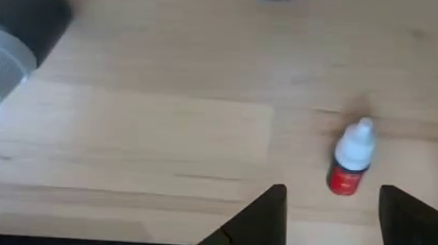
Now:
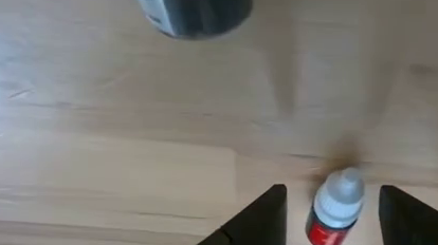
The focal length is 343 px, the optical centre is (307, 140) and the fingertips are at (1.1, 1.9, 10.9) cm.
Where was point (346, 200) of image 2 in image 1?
[362, 143]
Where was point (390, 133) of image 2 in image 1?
[395, 91]
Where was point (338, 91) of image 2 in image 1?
[357, 52]
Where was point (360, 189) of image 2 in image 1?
[372, 137]
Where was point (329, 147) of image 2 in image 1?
[347, 103]
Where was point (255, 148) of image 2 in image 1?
[288, 104]
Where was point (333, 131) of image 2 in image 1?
[351, 89]
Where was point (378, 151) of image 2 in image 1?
[386, 106]
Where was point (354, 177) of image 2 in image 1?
[369, 124]
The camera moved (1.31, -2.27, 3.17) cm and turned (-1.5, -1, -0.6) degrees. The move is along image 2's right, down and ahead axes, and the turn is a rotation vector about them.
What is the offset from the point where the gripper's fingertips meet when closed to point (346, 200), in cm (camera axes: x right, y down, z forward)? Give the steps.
In image 1: (362, 143)
Lens distortion: small
Without the rotation = (362, 143) rotated by (1.5, 1, 0.6) degrees = (368, 135)
Disparity in y = 135 − 200 = -65 px
Pixels from centre = 135 − 140 = -5 px
Depth = (focal length × move down − pixels from centre × move ahead) / disparity = (343 × (-2.27) − (-5) × 3.17) / (-65) = (-778.61 − (-15.85)) / (-65) = -762.76 / (-65) = 11.7 cm
Right of the camera = (x − centre x) × depth / focal length = (346 − 307) × 11.7 / 343 = 1.3 cm
Down from the camera = (y − centre y) × depth / focal length = (200 − 140) × 11.7 / 343 = 2.0 cm
Offset = (right, down, depth) − fingertips = (1.3, 2.0, 11.7) − (1.1, 1.9, 10.9) = (0.2, 0.1, 0.8) cm
Between the fingers? maybe
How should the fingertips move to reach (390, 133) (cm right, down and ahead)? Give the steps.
In image 1: (395, 91)
Lens distortion: small
Without the rotation = (395, 91) rotated by (1.5, 1, 0.6) degrees = (402, 83)
Disparity in y = 83 − 133 = -50 px
Pixels from centre = 83 − 140 = -57 px
Depth = (focal length × move down − pixels from centre × move ahead) / disparity = (343 × (-2.27) − (-57) × 3.17) / (-50) = (-778.61 − (-180.69)) / (-50) = -597.92 / (-50) = 12.0 cm
Right of the camera = (x − centre x) × depth / focal length = (390 − 307) × 12.0 / 343 = 2.9 cm
Down from the camera = (y − centre y) × depth / focal length = (133 − 140) × 12.0 / 343 = -0.2 cm
Offset = (right, down, depth) − fingertips = (2.9, -0.2, 12.0) − (1.1, 1.9, 10.9) = (1.8, -2.1, 1.1) cm
Between the fingers? no
